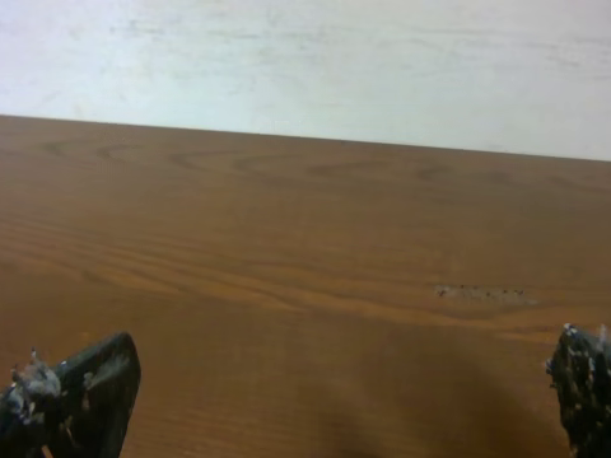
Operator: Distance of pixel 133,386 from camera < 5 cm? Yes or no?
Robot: no
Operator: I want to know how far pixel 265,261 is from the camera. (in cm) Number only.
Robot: 37.8
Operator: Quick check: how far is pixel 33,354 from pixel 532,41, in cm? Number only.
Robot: 59.4
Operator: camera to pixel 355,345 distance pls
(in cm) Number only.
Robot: 29.4
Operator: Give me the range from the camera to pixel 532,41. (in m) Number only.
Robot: 0.482
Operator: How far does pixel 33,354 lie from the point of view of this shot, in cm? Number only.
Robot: 30.4
